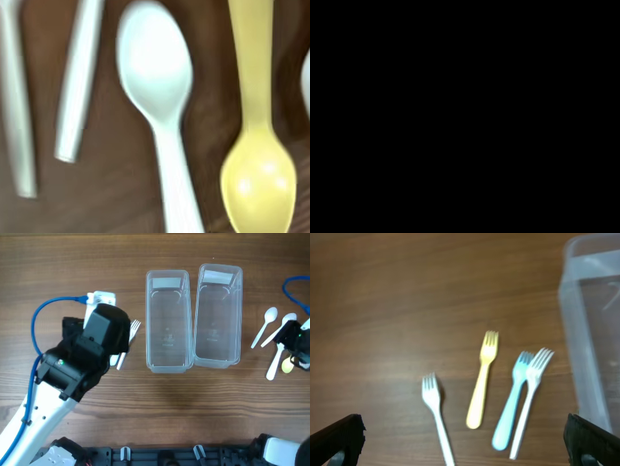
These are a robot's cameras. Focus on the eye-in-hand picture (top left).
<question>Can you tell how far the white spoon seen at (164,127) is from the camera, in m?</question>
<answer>Approx. 0.181 m</answer>
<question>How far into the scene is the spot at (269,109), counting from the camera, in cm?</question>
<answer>Approx. 17.4 cm</answer>
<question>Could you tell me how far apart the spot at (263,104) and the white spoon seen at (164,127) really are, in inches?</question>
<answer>Approx. 1.8 in</answer>
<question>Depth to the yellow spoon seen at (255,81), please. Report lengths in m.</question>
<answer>Approx. 0.171 m</answer>
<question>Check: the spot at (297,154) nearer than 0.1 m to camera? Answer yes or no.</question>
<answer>No</answer>
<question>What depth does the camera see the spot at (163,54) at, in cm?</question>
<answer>Approx. 17.5 cm</answer>
